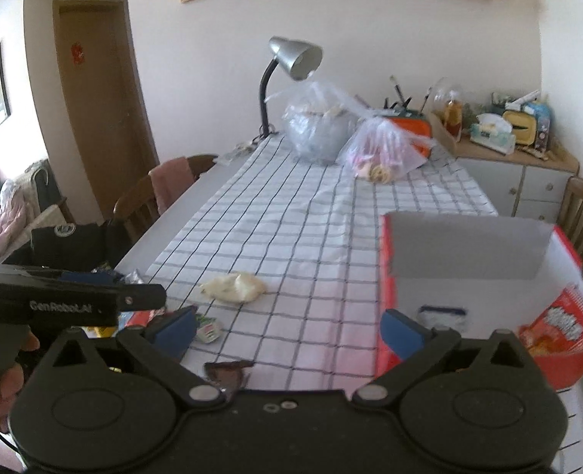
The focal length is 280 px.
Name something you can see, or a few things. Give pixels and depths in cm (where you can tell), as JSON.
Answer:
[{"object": "red snack bag", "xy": [560, 329]}, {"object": "blue-white packet", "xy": [441, 315], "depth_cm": 31.2}, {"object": "cluttered cabinet", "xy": [518, 175], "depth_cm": 73.5}, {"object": "desk lamp", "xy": [292, 57], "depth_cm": 72.4}, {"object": "red box", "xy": [388, 290], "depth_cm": 25.0}]

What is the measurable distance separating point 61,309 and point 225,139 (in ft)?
3.98

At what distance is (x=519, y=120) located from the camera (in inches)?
29.94

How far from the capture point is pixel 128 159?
7.567 ft

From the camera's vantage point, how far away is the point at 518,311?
0.30 m

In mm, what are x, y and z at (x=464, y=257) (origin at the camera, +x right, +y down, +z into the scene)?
(247, 28, 354)

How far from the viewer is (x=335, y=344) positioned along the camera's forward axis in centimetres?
32.4

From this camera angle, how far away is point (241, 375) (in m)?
0.29

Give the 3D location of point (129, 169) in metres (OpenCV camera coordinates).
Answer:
(-1.521, -0.646, 2.325)

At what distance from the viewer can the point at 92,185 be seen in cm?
184.9

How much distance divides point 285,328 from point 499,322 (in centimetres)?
29.4

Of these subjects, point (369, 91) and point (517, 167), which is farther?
point (369, 91)

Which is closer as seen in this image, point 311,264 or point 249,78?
point 311,264

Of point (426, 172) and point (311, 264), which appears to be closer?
point (311, 264)

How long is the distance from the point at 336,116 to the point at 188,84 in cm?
75.9

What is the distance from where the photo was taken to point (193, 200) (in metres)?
0.72

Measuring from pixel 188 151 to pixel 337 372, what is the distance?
1253 mm

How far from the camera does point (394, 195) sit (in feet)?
2.02
